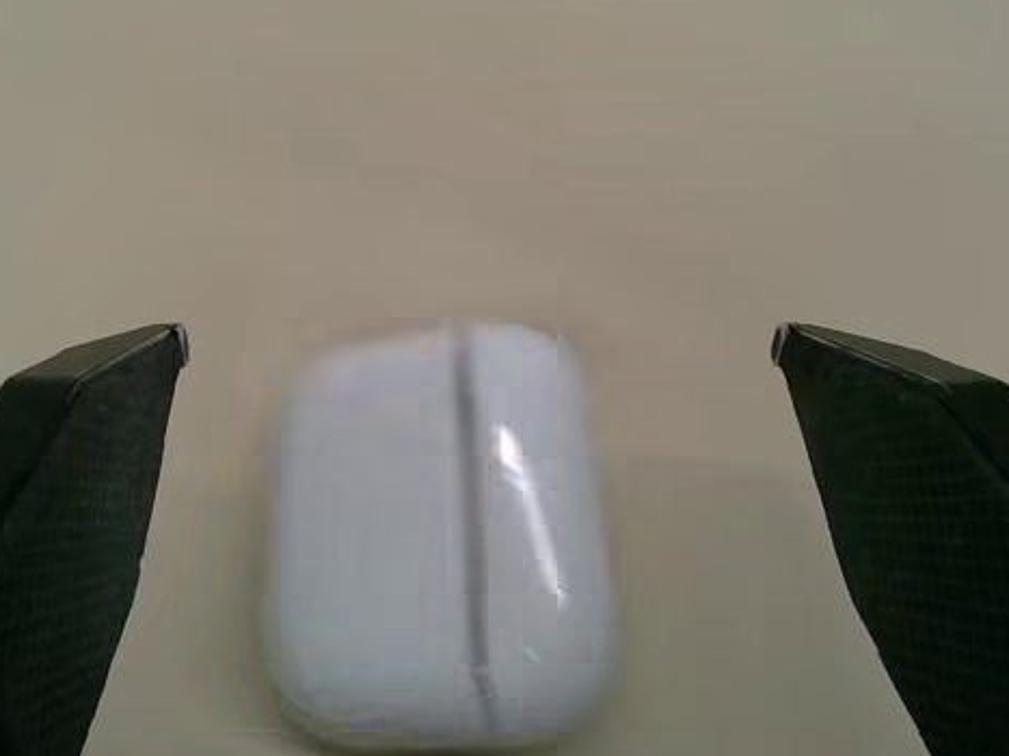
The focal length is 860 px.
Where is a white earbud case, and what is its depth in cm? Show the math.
Location: (446, 534)
Edge pixels: (442, 325), (442, 750)
Span in pixels = 750 - 325 = 425 px
Real span ≈ 5.1 cm
Depth = focal length * real span / span in pixels = 860 * 5.1 / 425 = 10.3 cm
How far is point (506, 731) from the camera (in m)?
0.089
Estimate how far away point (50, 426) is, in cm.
6.7
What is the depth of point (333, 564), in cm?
9.7
